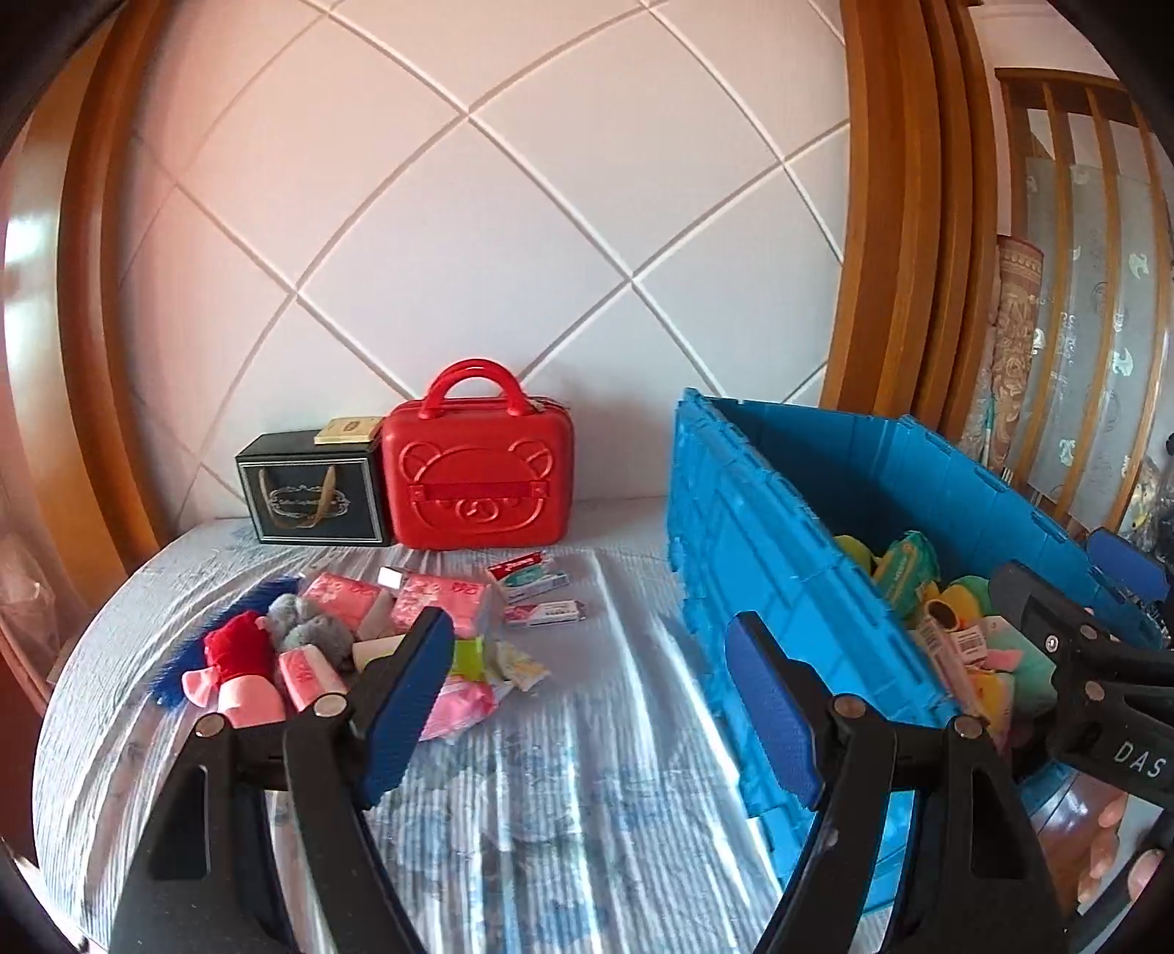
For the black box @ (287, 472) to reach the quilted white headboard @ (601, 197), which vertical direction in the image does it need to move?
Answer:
up
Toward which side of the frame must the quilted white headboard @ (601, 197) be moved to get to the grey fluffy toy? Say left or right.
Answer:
left
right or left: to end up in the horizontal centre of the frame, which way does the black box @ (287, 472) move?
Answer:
right
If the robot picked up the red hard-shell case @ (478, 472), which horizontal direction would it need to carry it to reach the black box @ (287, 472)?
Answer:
left
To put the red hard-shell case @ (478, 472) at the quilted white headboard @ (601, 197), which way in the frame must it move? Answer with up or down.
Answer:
up
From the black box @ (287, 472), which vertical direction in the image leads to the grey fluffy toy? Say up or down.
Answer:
down
